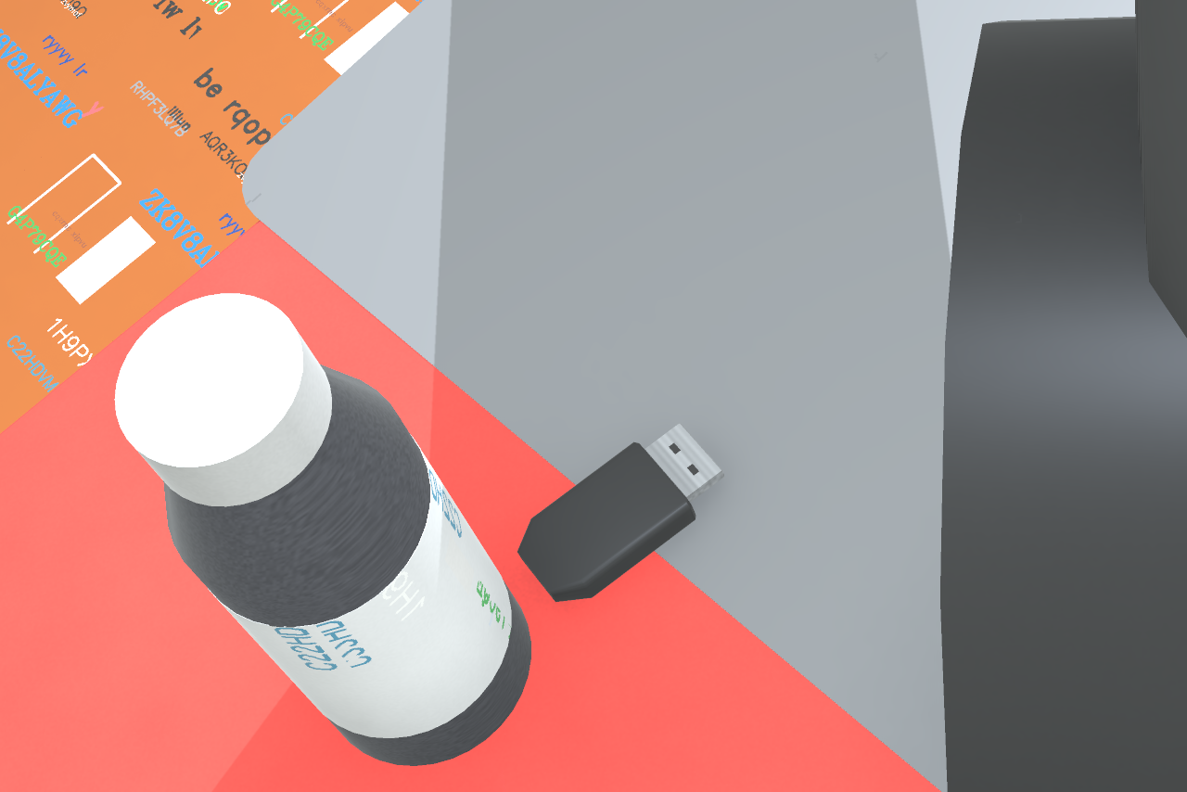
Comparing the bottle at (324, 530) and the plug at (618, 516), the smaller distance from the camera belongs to the bottle.
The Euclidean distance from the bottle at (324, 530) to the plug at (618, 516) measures 9.2 centimeters.
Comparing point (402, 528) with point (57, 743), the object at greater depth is point (57, 743).
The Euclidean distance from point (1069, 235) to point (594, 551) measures 21.6 centimeters.
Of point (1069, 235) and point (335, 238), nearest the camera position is point (1069, 235).
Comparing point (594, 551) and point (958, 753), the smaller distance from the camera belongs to point (958, 753).
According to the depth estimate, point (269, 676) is 42.9 centimeters from the camera.
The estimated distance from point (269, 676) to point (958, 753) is 23.8 centimeters.
